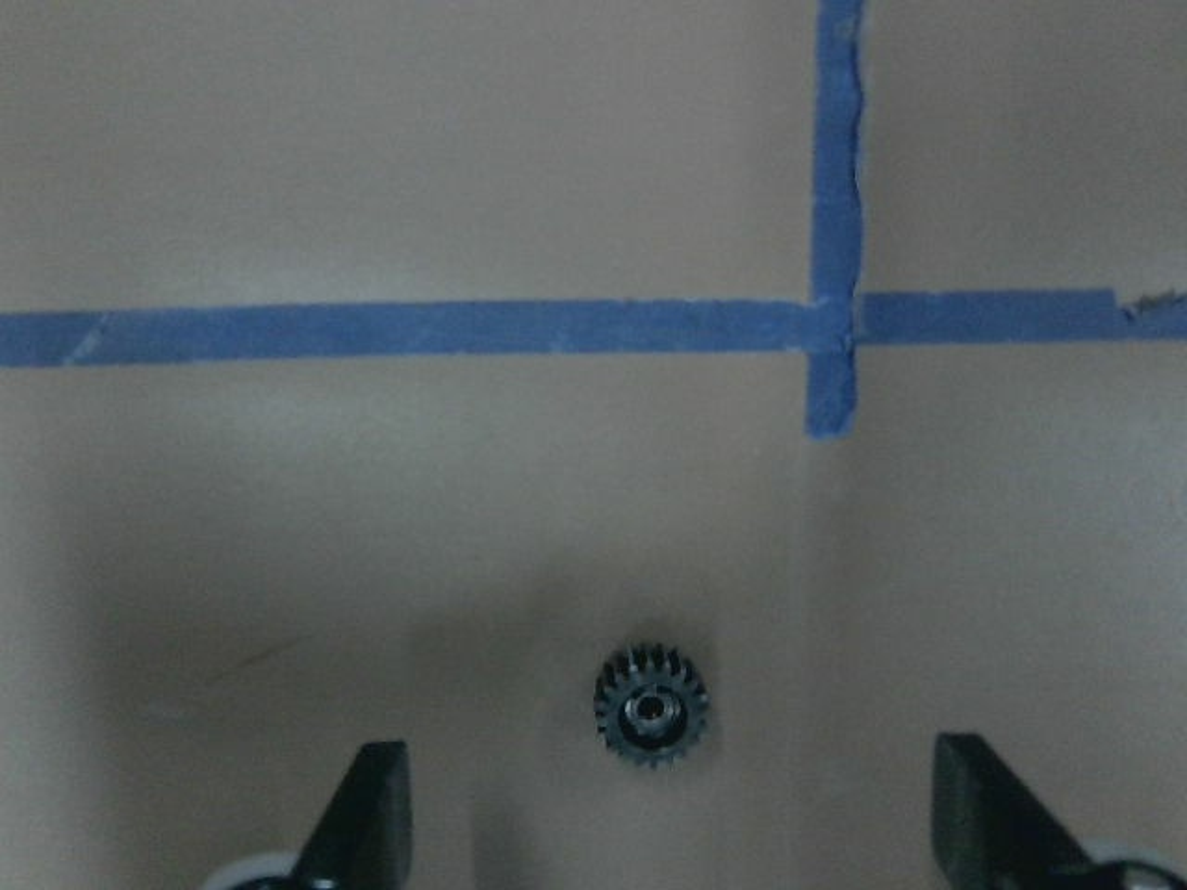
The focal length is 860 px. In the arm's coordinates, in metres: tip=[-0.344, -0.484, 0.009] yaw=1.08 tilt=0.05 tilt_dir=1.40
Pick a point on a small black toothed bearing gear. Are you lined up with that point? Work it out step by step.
Small black toothed bearing gear: at (650, 696)
Where the gripper would land: (661, 741)
Offset right in the picture: about -0.002 m
Offset up in the picture: about 0.008 m
Picture right, in the arm's axes = (cos(yaw), sin(yaw)) = (cos(1.08), sin(1.08)) = (0.471, 0.882)
Picture up, in the arm's axes = (-sin(yaw), cos(yaw)) = (-0.882, 0.471)
Move = offset right * picture right + offset up * picture up = -0.002 * (0.471, 0.882) + 0.008 * (-0.882, 0.471) = (-0.008, 0.002) m
Goal = tip + move = (-0.344, -0.484) + (-0.008, 0.002) = (-0.352, -0.482) m
Distance to move = sqrt((-0.008)^2 + 0.002^2) = 0.008 m
Lined up (within 0.02 m)? 0.008 < 0.02, so yes
